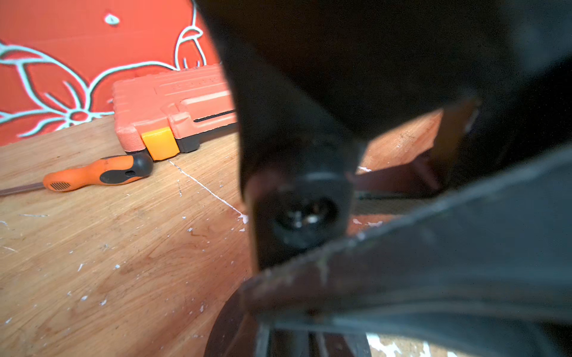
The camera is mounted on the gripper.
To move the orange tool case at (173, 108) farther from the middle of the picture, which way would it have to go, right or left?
Left
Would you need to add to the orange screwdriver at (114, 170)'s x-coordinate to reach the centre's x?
Yes
